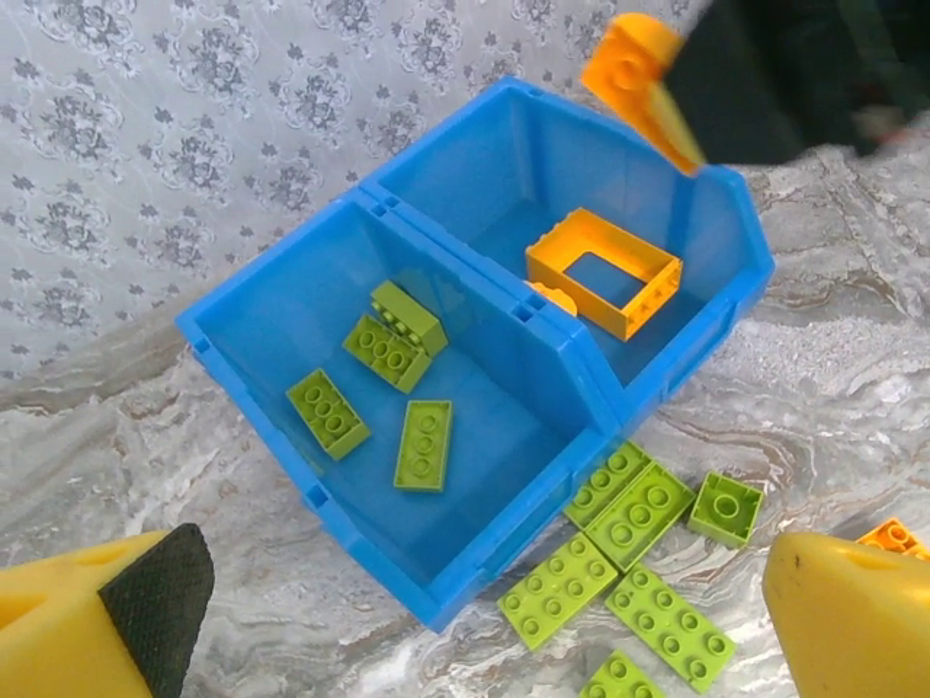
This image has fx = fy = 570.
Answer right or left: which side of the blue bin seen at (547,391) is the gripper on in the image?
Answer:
Left.
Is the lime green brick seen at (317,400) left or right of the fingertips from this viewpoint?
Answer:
Left.
